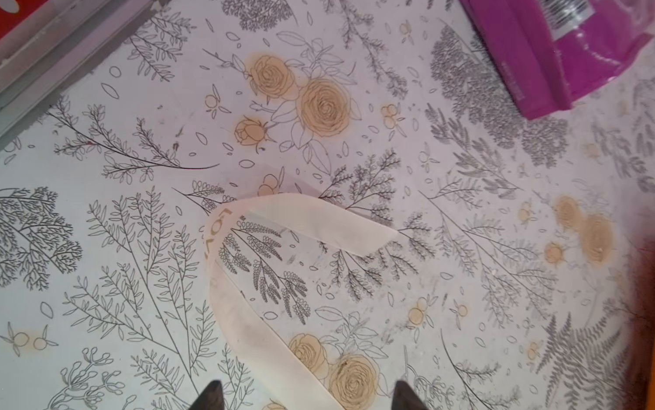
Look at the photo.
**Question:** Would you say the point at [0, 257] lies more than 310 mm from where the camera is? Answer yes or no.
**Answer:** No

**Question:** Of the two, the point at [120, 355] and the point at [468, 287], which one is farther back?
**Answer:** The point at [468, 287]

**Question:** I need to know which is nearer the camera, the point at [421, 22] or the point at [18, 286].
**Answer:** The point at [18, 286]

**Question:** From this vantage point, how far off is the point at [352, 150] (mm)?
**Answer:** 217 mm

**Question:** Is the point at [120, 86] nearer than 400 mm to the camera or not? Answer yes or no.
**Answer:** Yes

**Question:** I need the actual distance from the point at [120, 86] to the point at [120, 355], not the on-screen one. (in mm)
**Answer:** 147 mm

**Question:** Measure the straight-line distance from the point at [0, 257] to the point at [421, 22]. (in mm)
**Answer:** 314 mm

